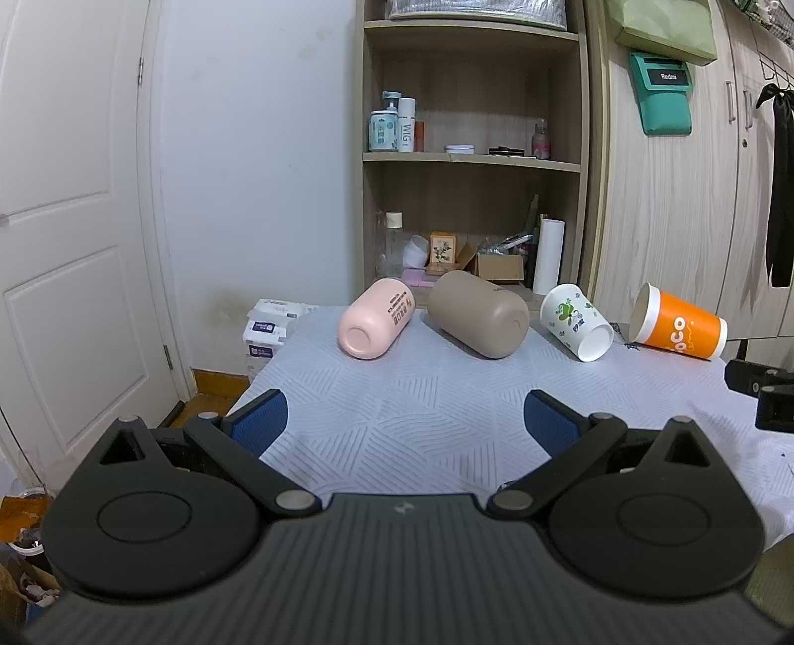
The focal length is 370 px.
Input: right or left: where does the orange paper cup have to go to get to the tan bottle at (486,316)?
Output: left
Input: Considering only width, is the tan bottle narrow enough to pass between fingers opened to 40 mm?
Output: no
